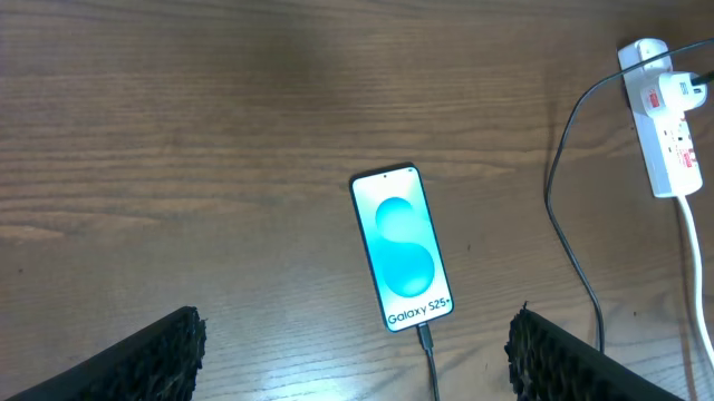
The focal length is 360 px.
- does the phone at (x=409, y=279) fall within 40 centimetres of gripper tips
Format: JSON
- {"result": true}
